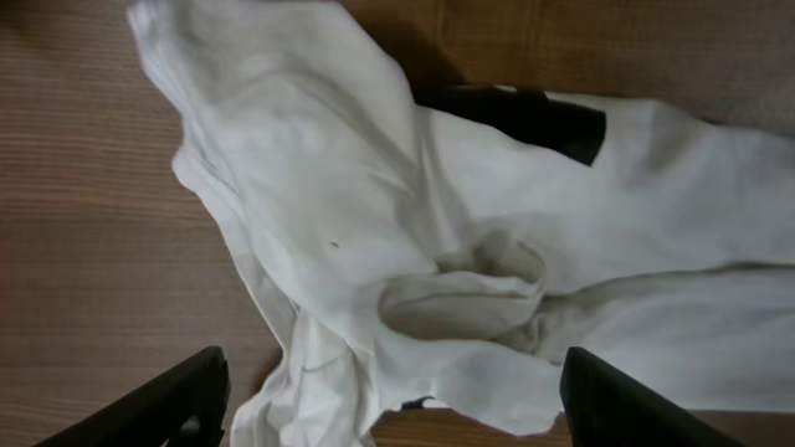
Wrist camera view: which way, up or down, to aim the gripper at the white fabric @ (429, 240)?
Answer: Up.
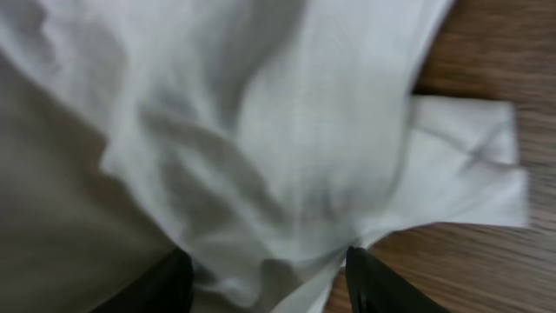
Wrist camera view: which way, up or down, to aim the gripper at the white fabric @ (279, 156)?
Answer: Up.
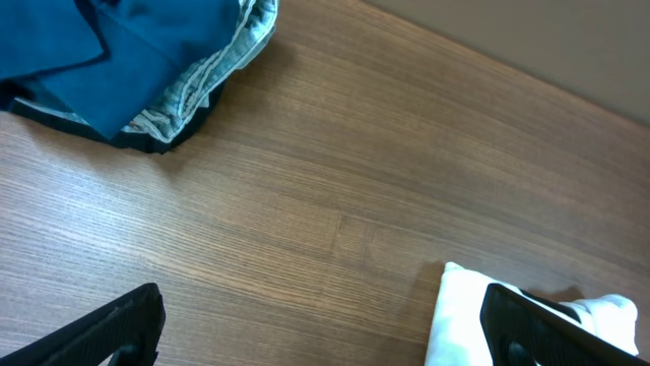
Wrist camera view: which way, up or down, to aim the gripper at the blue garment @ (105, 51)?
Answer: Up.
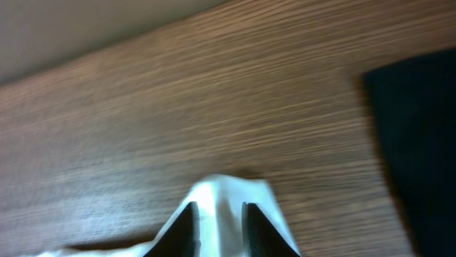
Wrist camera view: which way, up or down, to aim the gripper at the black garment @ (410, 86)?
Answer: Up.
